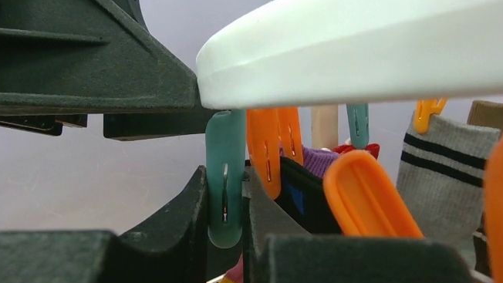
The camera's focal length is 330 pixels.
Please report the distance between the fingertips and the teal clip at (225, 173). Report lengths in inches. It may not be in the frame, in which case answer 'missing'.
0.9 in
